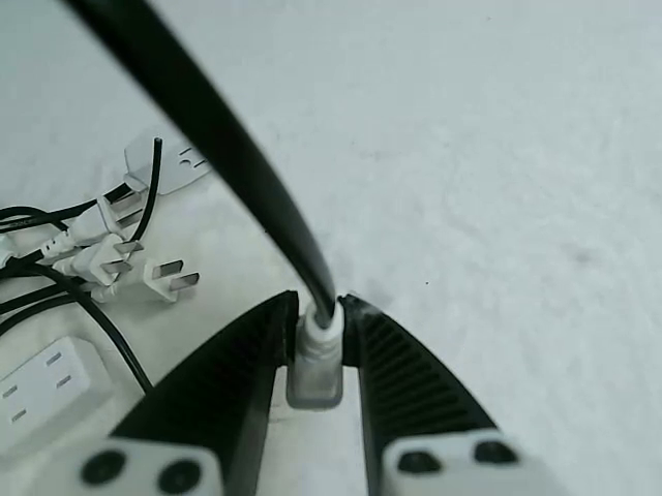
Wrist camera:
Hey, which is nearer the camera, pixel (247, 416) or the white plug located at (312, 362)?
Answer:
Pixel (247, 416).
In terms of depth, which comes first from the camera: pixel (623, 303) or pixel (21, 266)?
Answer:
Pixel (623, 303).
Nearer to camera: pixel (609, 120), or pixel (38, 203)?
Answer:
Pixel (609, 120).
